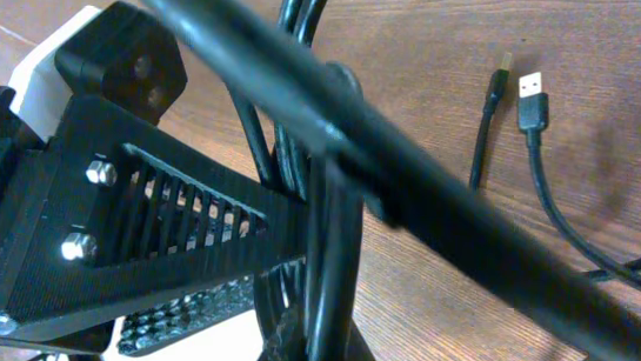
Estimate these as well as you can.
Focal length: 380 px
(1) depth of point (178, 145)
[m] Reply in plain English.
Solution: It's 0.116 metres away.
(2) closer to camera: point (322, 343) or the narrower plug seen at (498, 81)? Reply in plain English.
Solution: Point (322, 343) is nearer.
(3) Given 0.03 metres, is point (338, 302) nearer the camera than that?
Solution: No
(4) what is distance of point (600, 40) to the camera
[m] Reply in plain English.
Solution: About 0.233 metres.
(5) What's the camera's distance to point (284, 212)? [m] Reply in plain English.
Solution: Around 0.118 metres.
